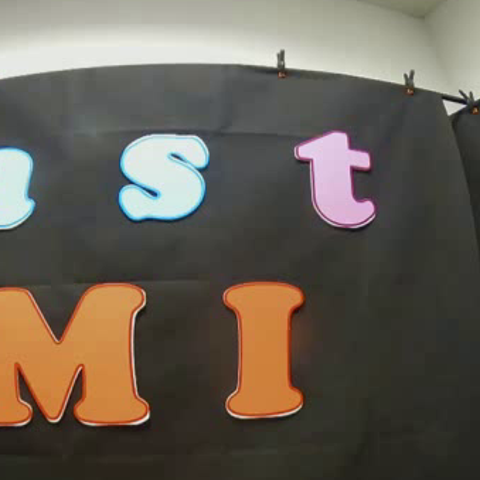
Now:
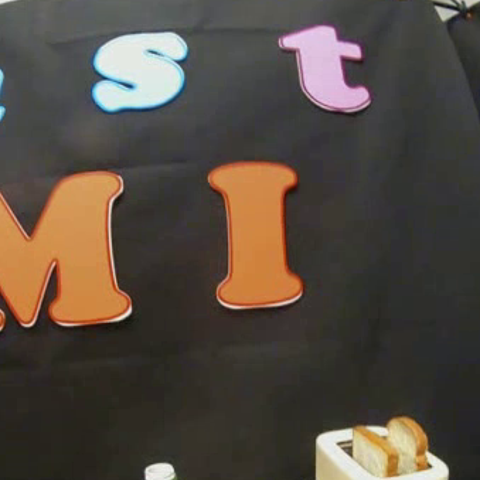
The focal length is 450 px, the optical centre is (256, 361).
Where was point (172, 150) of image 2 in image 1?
[191, 265]
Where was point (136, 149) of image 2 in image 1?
[159, 261]
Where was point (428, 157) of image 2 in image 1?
[424, 272]
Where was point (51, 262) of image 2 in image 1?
[77, 366]
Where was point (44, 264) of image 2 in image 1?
[71, 367]
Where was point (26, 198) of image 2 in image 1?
[54, 302]
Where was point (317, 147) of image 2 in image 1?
[323, 262]
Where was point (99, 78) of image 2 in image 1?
[126, 182]
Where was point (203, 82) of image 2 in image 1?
[222, 193]
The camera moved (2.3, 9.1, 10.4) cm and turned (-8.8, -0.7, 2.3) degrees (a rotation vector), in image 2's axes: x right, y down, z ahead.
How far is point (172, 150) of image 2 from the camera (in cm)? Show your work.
Same point in image 1: (191, 265)
Lens distortion: too large to triangulate
Depth by eye ≈ 72.8 cm
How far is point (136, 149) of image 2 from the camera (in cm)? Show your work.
Same point in image 1: (159, 261)
Lens distortion: too large to triangulate
Depth by eye ≈ 71.6 cm
